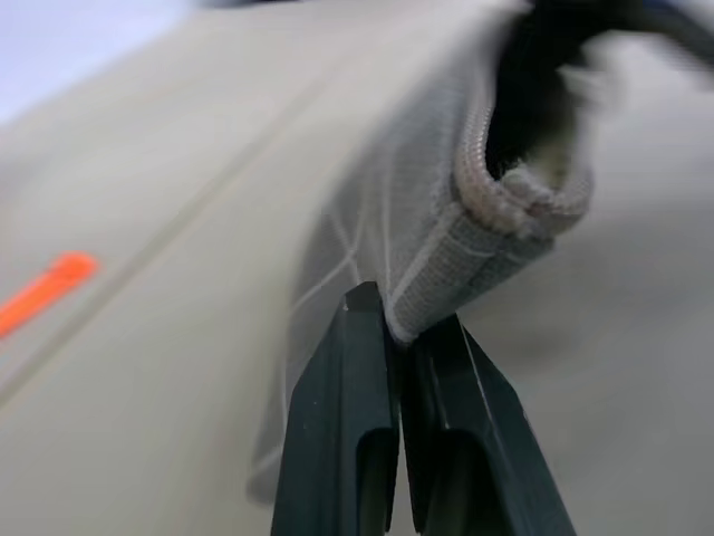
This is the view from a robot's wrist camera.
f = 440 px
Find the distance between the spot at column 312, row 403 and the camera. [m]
0.062 m, roughly.
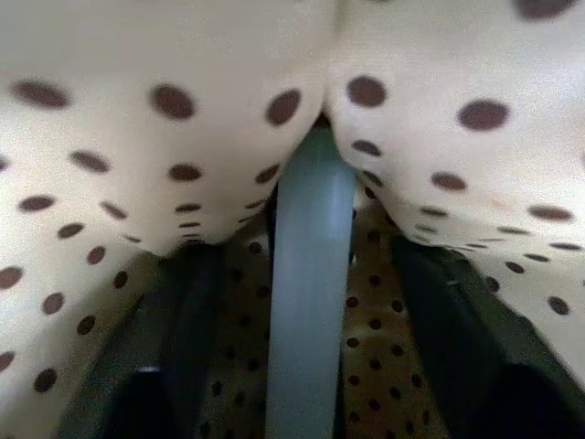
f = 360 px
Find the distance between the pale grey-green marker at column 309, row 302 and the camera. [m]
0.087 m, roughly.
